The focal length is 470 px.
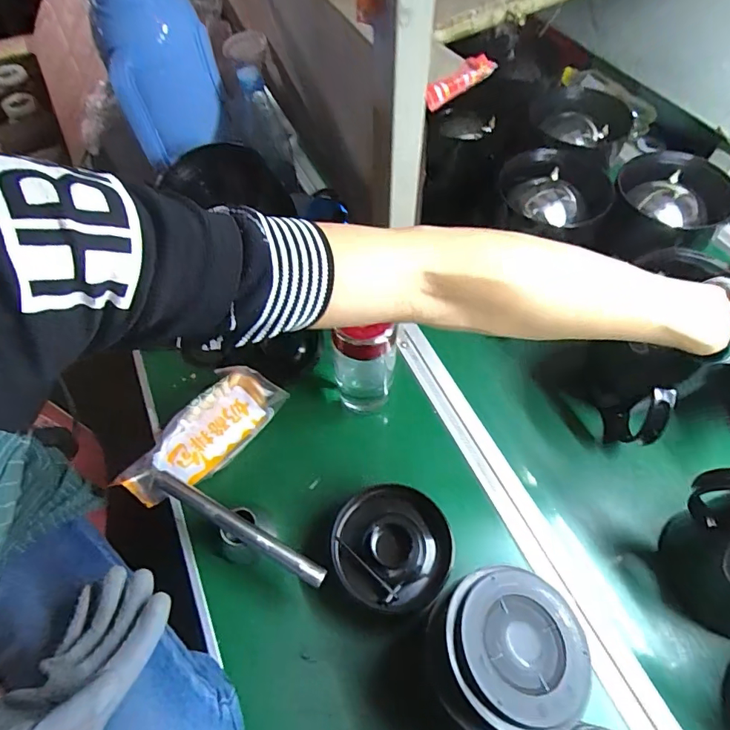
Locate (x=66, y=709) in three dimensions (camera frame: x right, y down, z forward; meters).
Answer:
(-0.193, 0.223, 0.304)

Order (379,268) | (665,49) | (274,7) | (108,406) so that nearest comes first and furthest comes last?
1. (379,268)
2. (274,7)
3. (665,49)
4. (108,406)

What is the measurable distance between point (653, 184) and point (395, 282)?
1.533 ft

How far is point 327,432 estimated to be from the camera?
0.580 meters

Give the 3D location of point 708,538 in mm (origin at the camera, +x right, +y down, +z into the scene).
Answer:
(328, 165, 448)

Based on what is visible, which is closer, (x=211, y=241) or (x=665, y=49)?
(x=211, y=241)

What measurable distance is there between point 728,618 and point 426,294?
453 mm

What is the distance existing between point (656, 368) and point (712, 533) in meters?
0.184

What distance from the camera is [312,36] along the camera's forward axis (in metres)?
0.539

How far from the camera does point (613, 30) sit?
86.8 cm

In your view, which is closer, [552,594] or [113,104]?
[552,594]

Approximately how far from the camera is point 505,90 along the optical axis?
2.172 ft

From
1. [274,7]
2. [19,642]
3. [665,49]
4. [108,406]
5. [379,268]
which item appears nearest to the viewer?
[379,268]

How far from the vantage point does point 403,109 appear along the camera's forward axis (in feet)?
1.416

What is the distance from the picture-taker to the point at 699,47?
87.1cm

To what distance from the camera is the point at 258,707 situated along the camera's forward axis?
0.446 metres

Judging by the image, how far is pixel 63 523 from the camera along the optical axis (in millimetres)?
484

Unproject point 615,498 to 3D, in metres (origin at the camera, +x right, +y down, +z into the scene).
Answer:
(0.287, 0.153, 0.539)

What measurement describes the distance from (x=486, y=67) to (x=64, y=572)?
58.3cm

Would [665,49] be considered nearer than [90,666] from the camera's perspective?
No

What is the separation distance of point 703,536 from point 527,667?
229 mm

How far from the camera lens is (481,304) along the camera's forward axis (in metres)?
0.302

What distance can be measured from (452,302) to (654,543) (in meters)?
0.397
